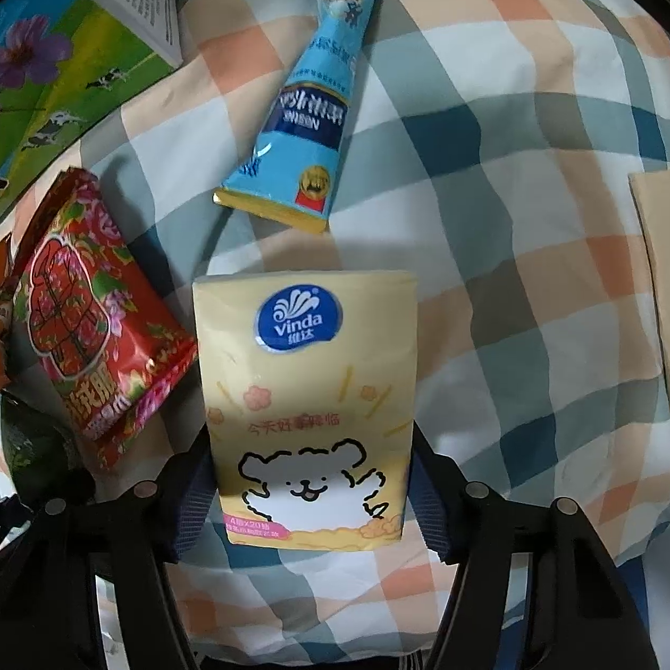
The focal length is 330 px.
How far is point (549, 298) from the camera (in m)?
0.083
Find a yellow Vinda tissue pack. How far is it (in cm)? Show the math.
Position in the image: (313, 383)
Edge pixels: (206, 411), (413, 411)
Span in the image = 413 - 206 = 207 px
Physical span ≈ 5.8 cm
Distance = focal length * physical span / span in the image = 330 * 5.8 / 207 = 9.2 cm
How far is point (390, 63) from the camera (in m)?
0.078
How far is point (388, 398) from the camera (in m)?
0.085
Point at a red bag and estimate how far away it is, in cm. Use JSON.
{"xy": [94, 318], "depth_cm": 9.3}
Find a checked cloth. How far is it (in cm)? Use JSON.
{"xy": [525, 245], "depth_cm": 8.2}
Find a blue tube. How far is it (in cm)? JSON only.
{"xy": [307, 123], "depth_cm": 8.1}
